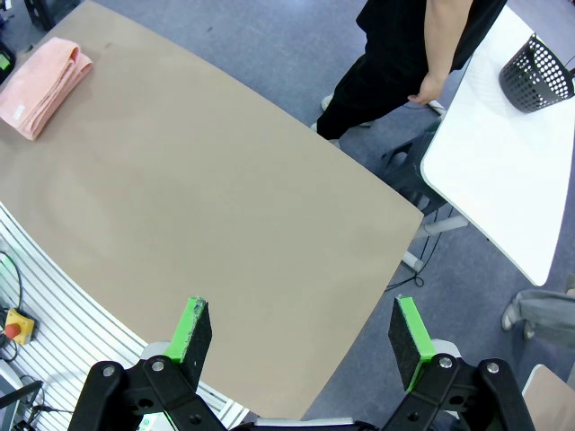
[INFO] the towel near <40, 84> distance to camera: 60.6 cm
[INFO] distance between point <362, 401> and the towel near <40, 84>: 191.8 cm
[INFO] point <455, 339> z distance from camera: 165.9 cm
[INFO] dist point <245, 19> to point <345, 218>: 170.1 cm
[INFO] point <480, 68> distance to camera: 91.4 cm
[INFO] shallower of point <345, 218> and point <362, 401>: point <345, 218>
